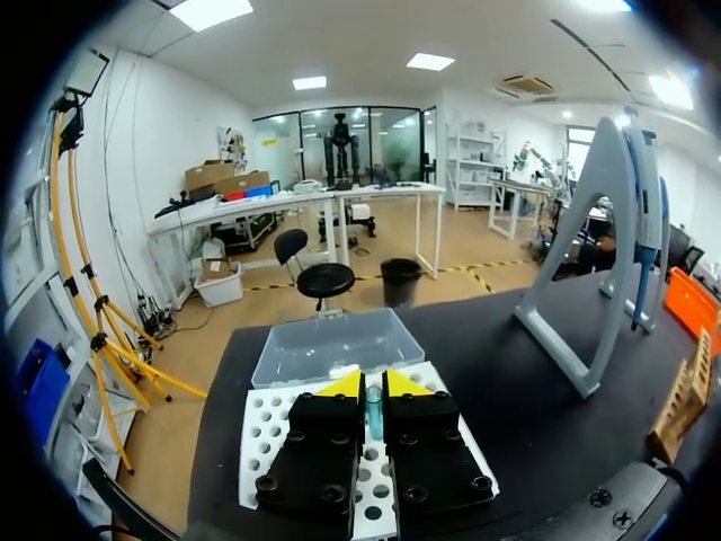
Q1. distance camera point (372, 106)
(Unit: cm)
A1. 443.5 centimetres

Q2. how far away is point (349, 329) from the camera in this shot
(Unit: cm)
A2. 24.4 centimetres

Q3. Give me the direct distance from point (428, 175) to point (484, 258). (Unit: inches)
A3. 153.2 inches

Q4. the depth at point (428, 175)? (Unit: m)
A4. 5.361 metres

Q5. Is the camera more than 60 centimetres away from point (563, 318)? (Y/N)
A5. N

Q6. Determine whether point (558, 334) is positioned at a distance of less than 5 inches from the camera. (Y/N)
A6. N

